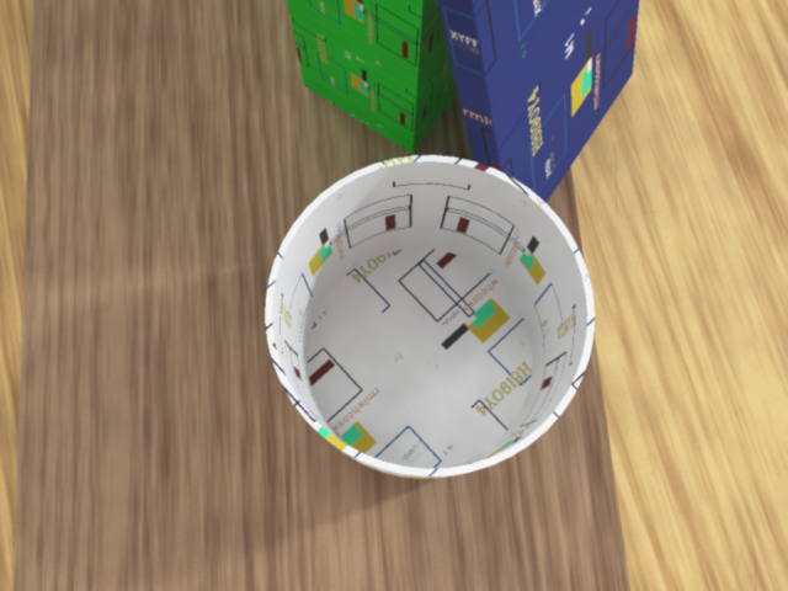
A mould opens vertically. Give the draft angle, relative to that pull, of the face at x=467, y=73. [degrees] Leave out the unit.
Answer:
0
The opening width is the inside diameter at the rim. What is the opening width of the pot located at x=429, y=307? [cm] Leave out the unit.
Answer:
11
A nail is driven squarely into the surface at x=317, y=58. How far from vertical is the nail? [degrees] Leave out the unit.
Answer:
90
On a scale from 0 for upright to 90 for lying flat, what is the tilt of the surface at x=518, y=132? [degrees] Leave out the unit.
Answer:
15
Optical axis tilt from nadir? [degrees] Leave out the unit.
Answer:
14
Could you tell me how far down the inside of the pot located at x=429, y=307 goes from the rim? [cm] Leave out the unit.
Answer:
9
